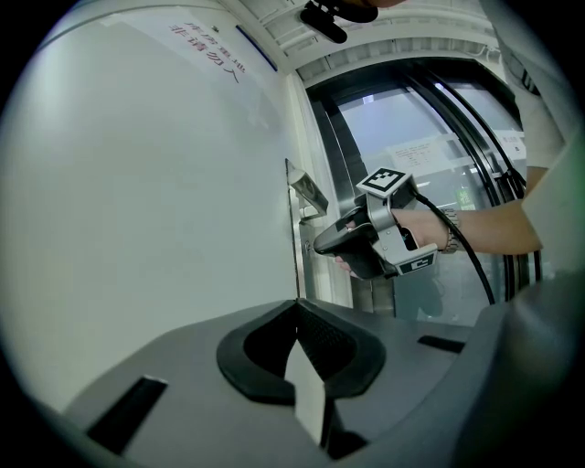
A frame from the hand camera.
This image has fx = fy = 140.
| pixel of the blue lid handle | Not in this picture |
